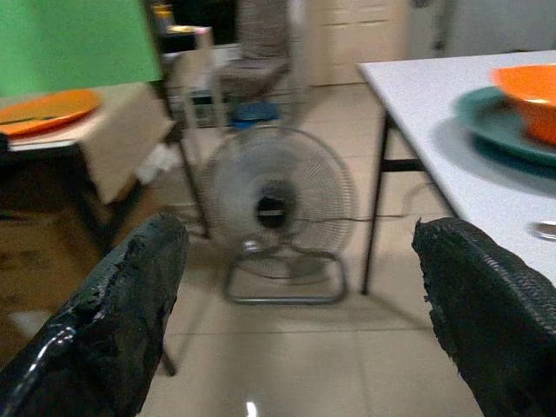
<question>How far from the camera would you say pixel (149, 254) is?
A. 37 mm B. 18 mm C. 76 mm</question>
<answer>C</answer>
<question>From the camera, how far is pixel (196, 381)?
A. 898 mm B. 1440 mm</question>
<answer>A</answer>
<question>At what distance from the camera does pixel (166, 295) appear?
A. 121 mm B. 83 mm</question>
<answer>B</answer>
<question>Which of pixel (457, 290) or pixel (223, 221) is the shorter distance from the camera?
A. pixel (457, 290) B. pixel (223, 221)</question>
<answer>A</answer>
